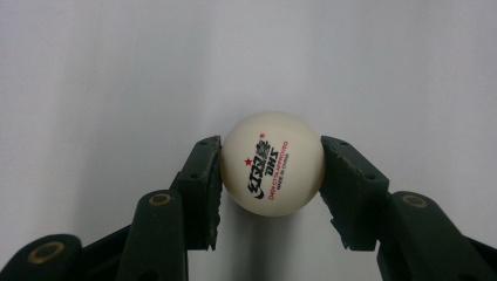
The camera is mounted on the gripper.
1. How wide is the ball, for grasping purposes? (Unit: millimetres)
33 millimeters.
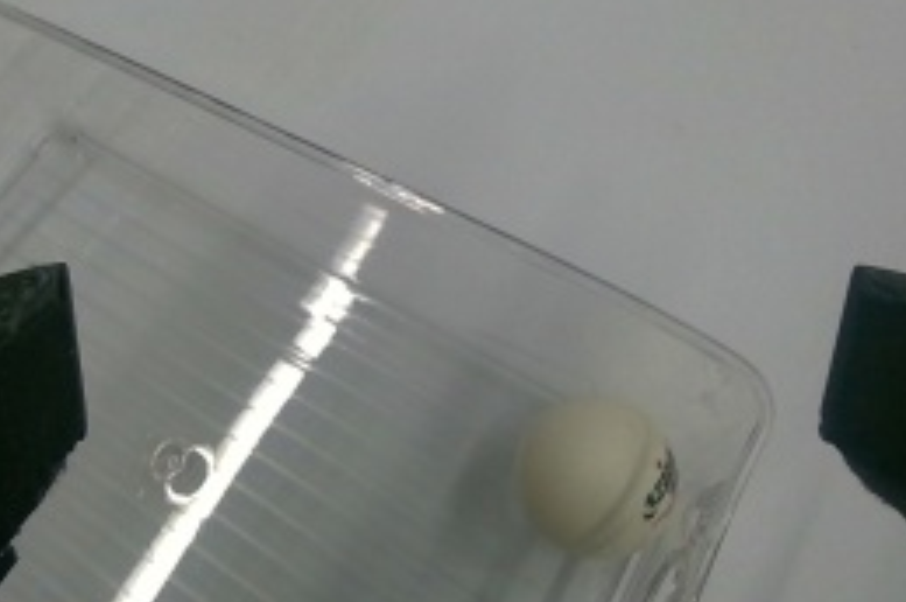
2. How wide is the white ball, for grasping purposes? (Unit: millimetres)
37 millimeters.
